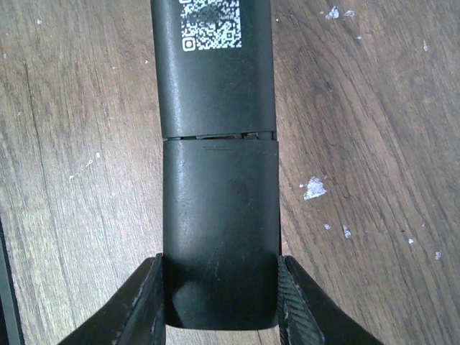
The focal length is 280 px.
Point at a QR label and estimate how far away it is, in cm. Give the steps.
Location: (210, 21)
Endpoints: (181, 26), (240, 22)
Span in the image = √((240 - 181)² + (26 - 22)²) = 59 px
Physical span ≈ 1.8 cm
Depth = focal length × physical span / span in the image = 280 × 1.8 / 59 = 8.5 cm
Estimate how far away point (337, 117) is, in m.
0.241
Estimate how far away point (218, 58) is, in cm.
8.7
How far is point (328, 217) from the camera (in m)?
0.229
